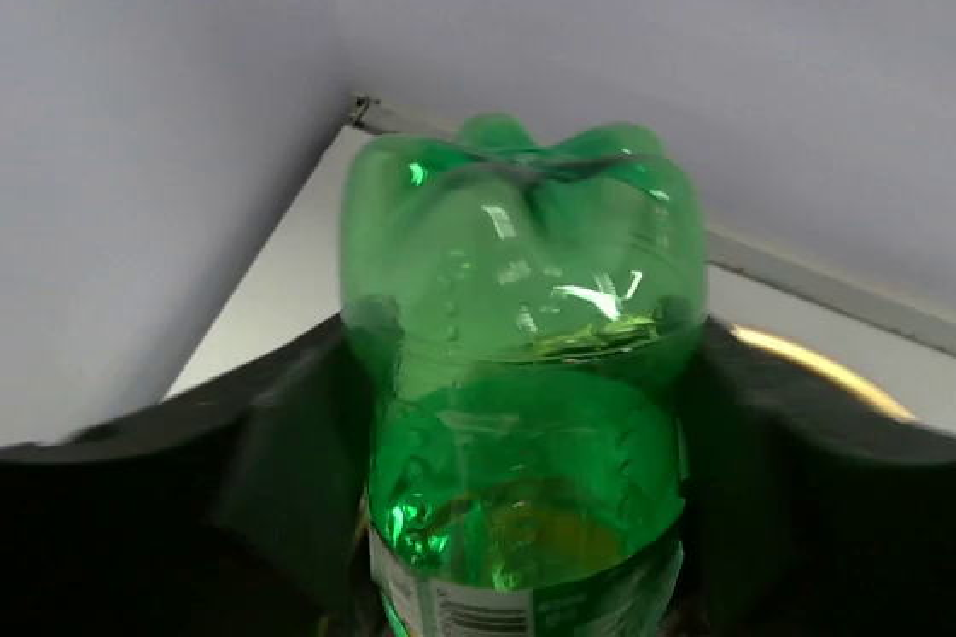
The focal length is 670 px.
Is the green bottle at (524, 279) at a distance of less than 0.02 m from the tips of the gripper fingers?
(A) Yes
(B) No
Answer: B
